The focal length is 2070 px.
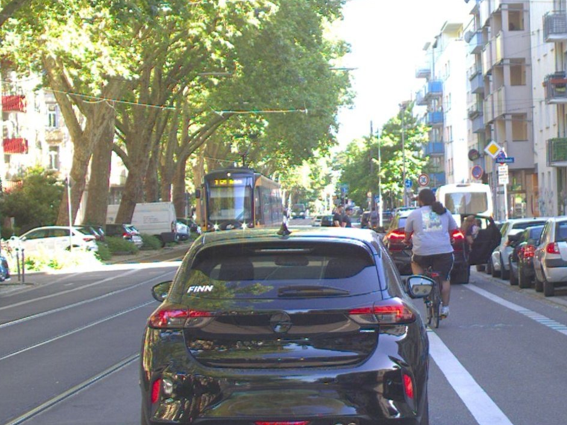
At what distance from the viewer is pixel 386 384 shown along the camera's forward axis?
11.3 metres

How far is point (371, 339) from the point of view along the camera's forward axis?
37.7 feet

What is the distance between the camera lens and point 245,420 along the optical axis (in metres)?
11.0

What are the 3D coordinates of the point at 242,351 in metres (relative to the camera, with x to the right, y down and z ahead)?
(-0.23, 0.76, 11.38)

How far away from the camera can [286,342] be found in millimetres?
11368

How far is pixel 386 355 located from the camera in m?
11.5

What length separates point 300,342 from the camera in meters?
11.5

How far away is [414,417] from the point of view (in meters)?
11.4

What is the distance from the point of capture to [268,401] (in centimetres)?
1131

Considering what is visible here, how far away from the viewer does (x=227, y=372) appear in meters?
11.5

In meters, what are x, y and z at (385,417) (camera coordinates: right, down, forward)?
(0.56, 1.13, 11.42)
